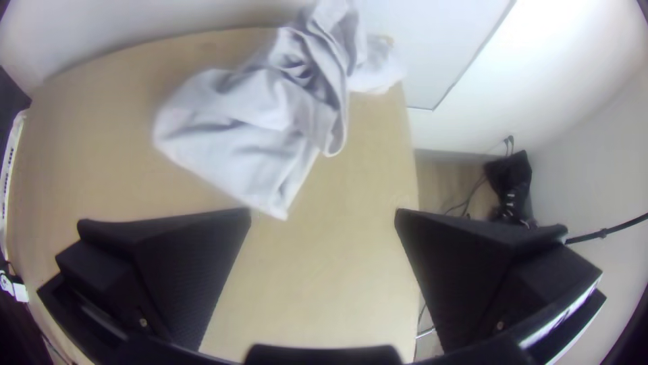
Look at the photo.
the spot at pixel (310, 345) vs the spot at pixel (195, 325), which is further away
spot at pixel (310, 345)
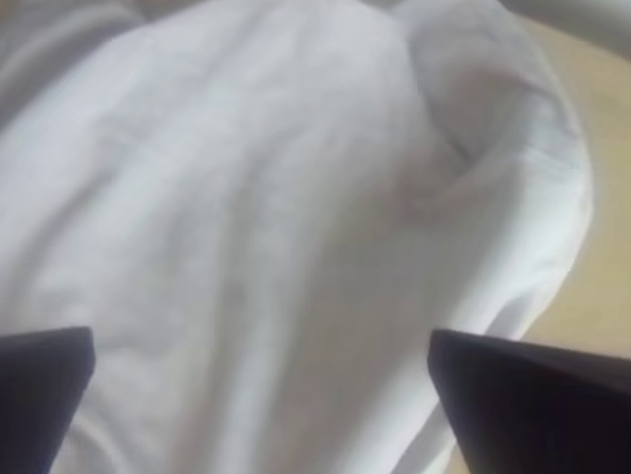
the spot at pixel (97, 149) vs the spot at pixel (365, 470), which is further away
spot at pixel (97, 149)
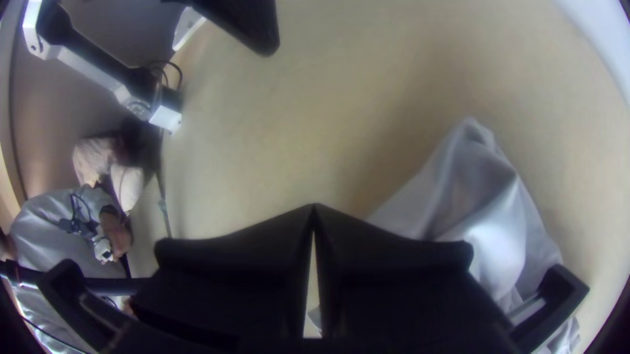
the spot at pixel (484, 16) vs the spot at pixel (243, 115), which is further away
spot at pixel (243, 115)
